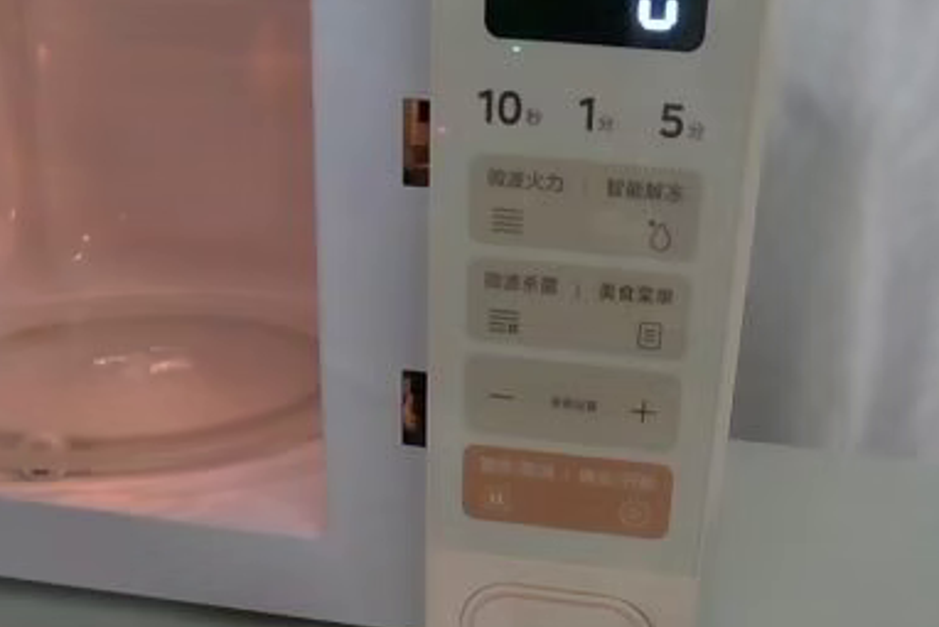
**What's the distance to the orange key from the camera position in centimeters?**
27.1 cm, roughly.

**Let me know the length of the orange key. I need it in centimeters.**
around 5.8 cm

